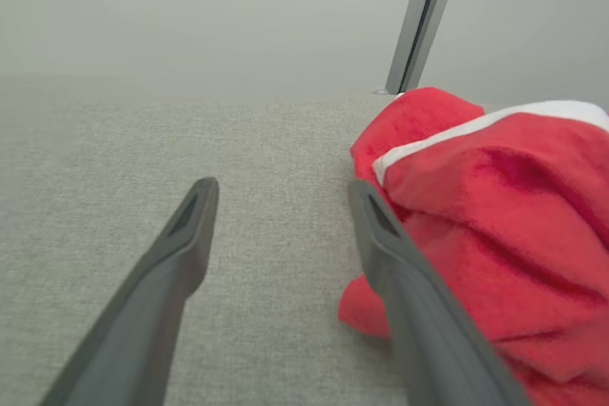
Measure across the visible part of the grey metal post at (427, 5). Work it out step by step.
Physical size ≈ 6.6 cm
Edges: (409, 0), (443, 10)
Size in the image = sqrt((443 - 409)^2 + (10 - 0)^2) = 35 px
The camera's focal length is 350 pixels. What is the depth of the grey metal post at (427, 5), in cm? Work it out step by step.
Distance from the camera = focal length * physical size / size in the image = 350 * 6.6 / 35 = 66.0 cm
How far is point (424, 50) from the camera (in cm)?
66.4
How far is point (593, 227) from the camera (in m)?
0.11
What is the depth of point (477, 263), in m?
0.11
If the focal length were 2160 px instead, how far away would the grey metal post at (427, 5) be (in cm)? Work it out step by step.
Distance from the camera = focal length * physical size / size in the image = 2160 * 6.6 / 35 = 407.3 cm
